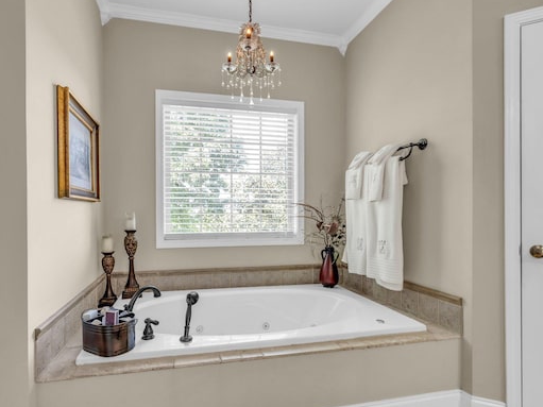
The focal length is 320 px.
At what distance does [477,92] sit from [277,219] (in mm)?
1615

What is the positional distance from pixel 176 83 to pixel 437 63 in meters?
1.83

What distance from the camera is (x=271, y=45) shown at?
9.21 feet

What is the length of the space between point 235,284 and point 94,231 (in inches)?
45.8

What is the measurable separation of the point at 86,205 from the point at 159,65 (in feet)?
4.21

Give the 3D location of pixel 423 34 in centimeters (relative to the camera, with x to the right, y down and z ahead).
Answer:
(97, -108, 219)

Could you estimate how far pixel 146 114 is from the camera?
8.14 feet

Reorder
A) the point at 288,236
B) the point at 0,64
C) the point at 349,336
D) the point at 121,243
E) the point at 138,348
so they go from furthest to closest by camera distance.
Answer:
the point at 288,236 → the point at 121,243 → the point at 349,336 → the point at 138,348 → the point at 0,64

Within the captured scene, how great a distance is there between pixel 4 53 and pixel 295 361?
5.96ft

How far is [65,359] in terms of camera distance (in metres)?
1.37

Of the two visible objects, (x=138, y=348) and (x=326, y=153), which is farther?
(x=326, y=153)

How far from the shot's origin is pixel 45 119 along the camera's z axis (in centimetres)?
136

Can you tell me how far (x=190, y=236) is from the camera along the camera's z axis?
2586 millimetres

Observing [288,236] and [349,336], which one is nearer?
[349,336]

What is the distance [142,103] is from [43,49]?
115 centimetres

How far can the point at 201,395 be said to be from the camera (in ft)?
4.71

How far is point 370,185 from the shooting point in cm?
235

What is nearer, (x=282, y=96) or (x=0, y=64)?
(x=0, y=64)

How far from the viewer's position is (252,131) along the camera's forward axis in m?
2.77

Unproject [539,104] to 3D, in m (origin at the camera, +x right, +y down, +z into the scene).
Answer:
(1.35, -0.50, 1.76)

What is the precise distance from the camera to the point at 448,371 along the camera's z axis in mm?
1851

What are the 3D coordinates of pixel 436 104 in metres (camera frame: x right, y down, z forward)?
(1.00, -0.60, 2.07)

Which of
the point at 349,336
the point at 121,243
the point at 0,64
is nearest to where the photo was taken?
the point at 0,64
